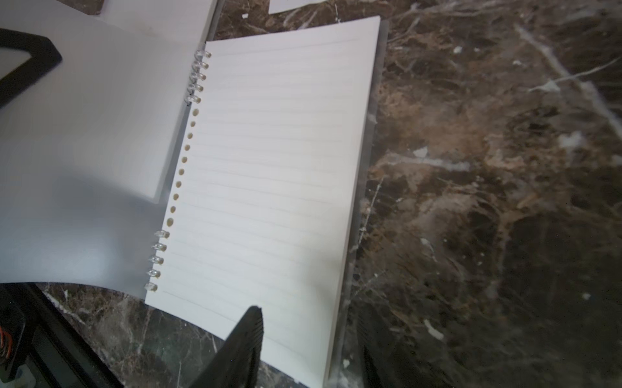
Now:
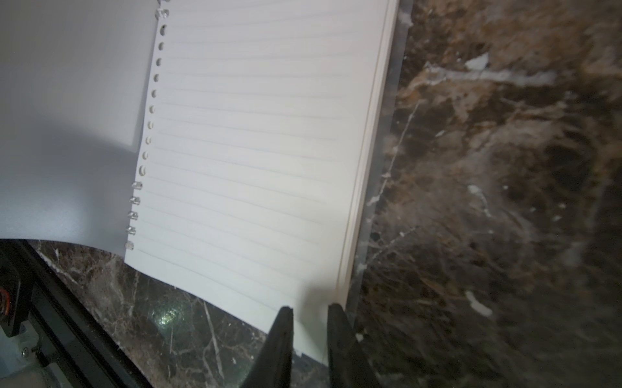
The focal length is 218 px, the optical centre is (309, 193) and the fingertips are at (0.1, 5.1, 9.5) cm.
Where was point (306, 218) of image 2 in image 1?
[304, 263]
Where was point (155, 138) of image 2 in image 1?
[183, 195]
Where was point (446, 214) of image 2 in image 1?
[407, 260]
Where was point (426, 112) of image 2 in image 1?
[389, 184]
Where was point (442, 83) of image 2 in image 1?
[398, 164]
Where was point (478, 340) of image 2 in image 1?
[436, 359]
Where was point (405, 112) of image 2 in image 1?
[374, 182]
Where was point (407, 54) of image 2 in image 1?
[374, 142]
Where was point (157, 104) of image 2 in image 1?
[186, 168]
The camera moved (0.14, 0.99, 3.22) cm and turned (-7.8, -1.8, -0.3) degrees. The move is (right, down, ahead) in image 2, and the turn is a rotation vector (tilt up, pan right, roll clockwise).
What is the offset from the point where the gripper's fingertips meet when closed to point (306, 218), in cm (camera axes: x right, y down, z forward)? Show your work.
Match in image 1: (304, 263)
Lens distortion: small, but non-square pixels can throw off triangulation
Depth by eye ≈ 10.5 cm
Right of the camera = (x - centre x) × depth / focal length = (306 - 309) × 10.5 / 218 = -0.1 cm
Down from the camera = (y - centre y) × depth / focal length = (218 - 193) × 10.5 / 218 = 1.2 cm
Offset = (right, down, depth) - fingertips = (-0.1, 1.2, 10.5) - (0.1, 5.1, 9.5) = (-0.2, -3.9, 1.0) cm
Is that point where the fingertips would close? no
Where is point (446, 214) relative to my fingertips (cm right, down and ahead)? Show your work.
Match in image 1: (407, 260)
Lens distortion: small
With the camera's turn undone = (407, 260) rotated by (7.8, 1.8, 0.3) degrees = (412, 230)
Disparity in x = 412 - 446 = -34 px
Pixels from centre = 412 - 309 = 103 px
Depth = (focal length × move right - pixels from centre × move ahead) / disparity = (218 × 0.14 - 103 × 3.22) / (-34) = (30.52 - 331.66) / (-34) = -301.14 / (-34) = 8.9 cm
Right of the camera = (x - centre x) × depth / focal length = (446 - 309) × 8.9 / 218 = 5.6 cm
Down from the camera = (y - centre y) × depth / focal length = (214 - 193) × 8.9 / 218 = 0.9 cm
Offset = (right, down, depth) - fingertips = (5.6, 0.9, 8.9) - (0.1, 5.1, 9.5) = (5.5, -4.2, -0.6) cm
Is that point where the fingertips would close? no
